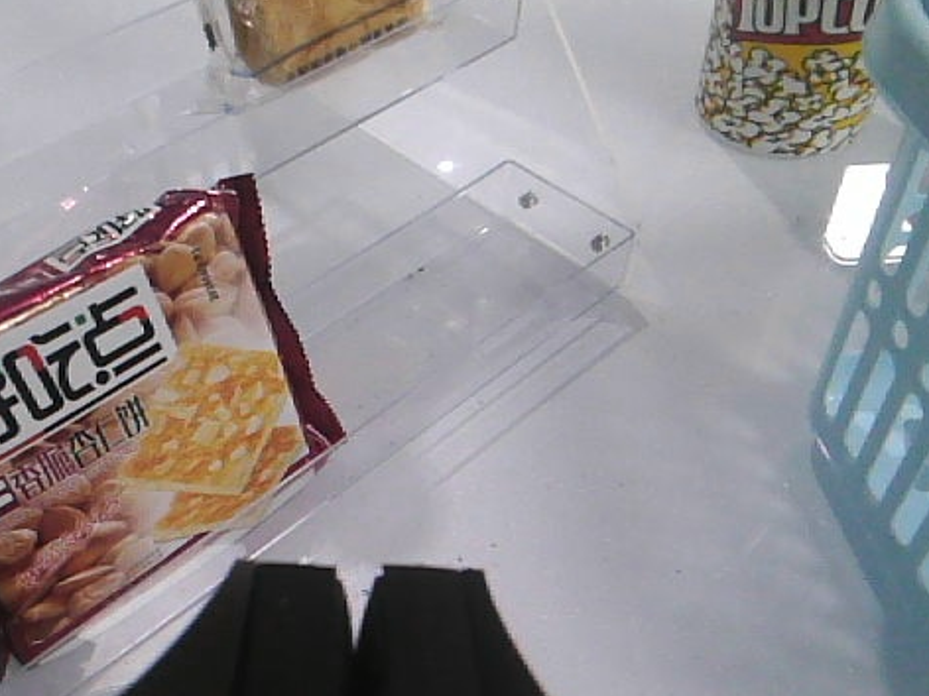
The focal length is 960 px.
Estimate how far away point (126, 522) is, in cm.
32.7
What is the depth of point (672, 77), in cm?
57.5
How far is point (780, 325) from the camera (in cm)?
44.3
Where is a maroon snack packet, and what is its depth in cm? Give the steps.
Location: (111, 409)
Opposite edges: (22, 271), (181, 552)
Size in pixels = √((181 − 22)² + (552 − 271)²) = 323 px
True size ≈ 11.2 cm
Distance = focal length × true size ÷ size in pixels = 960 × 11.2 ÷ 323 = 33.3 cm
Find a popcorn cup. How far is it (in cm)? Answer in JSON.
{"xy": [784, 85], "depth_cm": 48.8}
